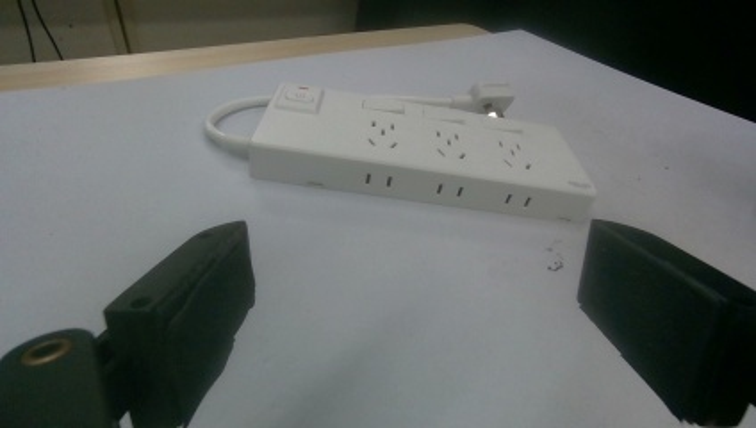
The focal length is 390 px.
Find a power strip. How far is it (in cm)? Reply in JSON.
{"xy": [348, 141], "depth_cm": 23.5}
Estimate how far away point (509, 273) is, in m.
0.208
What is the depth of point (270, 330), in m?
0.159
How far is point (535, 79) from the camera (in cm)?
45.1
